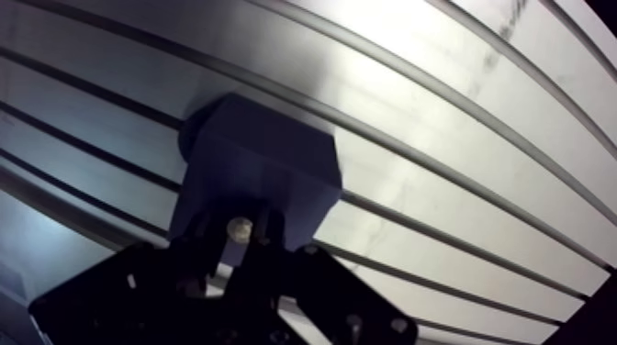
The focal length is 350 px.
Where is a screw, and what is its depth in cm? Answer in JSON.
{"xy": [239, 226], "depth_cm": 17.1}
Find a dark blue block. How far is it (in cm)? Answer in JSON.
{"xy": [260, 157], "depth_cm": 16.7}
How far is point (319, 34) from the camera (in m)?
0.200
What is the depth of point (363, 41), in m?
0.206
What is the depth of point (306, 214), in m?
0.181
